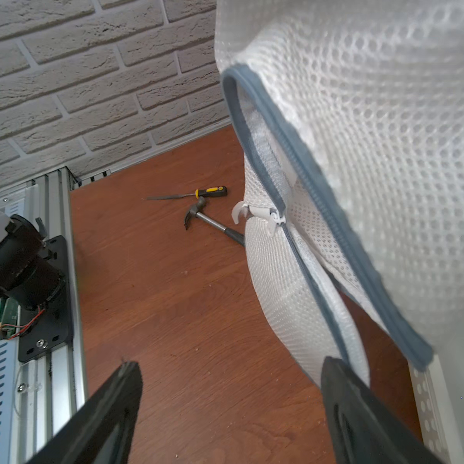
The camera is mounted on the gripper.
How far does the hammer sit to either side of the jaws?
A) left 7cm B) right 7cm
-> A) left 7cm
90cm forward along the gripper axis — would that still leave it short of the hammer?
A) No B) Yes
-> A) No
